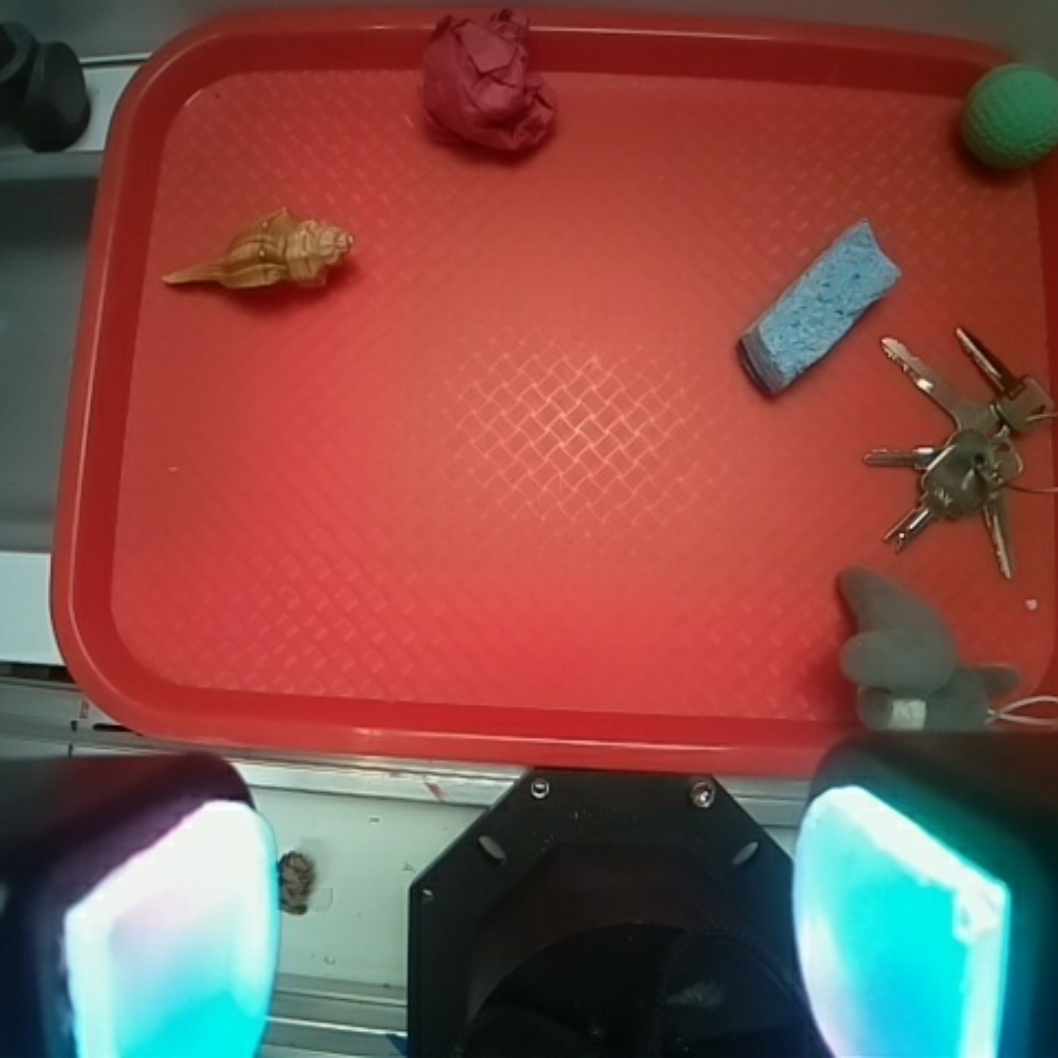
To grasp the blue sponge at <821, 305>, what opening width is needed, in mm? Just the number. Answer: 30
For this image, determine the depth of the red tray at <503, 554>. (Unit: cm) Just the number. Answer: 30
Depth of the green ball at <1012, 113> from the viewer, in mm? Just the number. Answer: 283
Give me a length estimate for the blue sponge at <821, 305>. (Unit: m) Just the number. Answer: 0.08
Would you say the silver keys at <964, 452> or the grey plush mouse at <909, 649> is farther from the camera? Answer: silver keys
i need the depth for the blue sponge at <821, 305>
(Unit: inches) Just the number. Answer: 11
